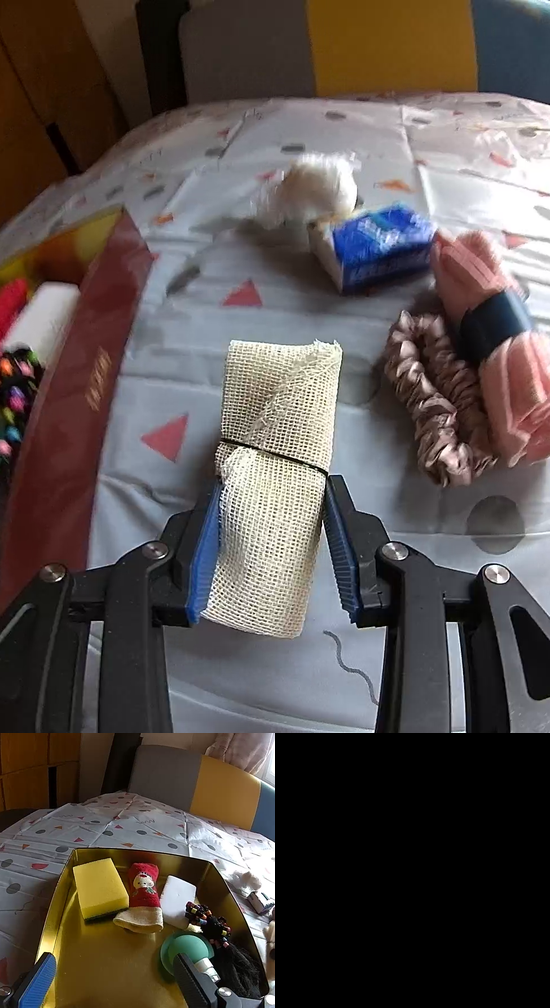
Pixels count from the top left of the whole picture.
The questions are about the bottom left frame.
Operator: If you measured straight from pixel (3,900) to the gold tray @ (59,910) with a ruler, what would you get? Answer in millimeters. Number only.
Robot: 122
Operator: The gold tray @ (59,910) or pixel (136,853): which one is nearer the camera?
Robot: gold tray @ (59,910)
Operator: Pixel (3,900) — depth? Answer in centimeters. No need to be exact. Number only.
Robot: 25
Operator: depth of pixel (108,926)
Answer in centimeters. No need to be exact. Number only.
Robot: 25
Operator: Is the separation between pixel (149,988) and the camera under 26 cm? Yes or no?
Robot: yes
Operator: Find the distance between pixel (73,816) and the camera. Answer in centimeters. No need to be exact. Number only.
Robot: 57
